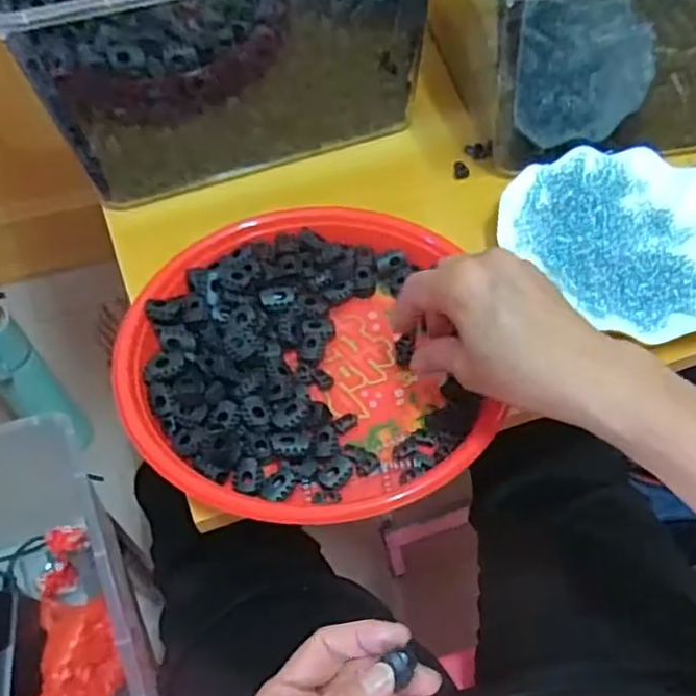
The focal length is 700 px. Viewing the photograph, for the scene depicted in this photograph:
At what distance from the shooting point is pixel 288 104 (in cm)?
57.0

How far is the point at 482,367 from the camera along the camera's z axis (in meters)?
0.36

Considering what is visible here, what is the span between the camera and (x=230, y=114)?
557mm

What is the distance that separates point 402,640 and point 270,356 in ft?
0.72

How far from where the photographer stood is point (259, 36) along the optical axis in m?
0.54

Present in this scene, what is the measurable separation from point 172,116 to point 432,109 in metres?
0.22

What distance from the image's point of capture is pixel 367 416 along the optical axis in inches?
17.47

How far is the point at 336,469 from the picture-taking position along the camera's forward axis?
1.345 feet

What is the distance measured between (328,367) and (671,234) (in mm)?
278

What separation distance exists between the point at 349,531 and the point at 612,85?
57.2 centimetres

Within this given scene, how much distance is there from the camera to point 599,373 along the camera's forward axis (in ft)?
1.05

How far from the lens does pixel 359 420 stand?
17.40 inches

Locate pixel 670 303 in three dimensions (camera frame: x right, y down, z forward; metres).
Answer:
(0.222, -0.028, 0.465)

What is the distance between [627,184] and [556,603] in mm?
322

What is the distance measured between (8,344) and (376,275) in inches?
22.65

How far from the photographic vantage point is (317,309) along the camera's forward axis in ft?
1.61

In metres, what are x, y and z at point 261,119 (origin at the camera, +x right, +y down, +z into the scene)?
(-0.054, -0.154, 0.568)

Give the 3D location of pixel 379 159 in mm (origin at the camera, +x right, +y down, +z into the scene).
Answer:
(35, -145, 625)
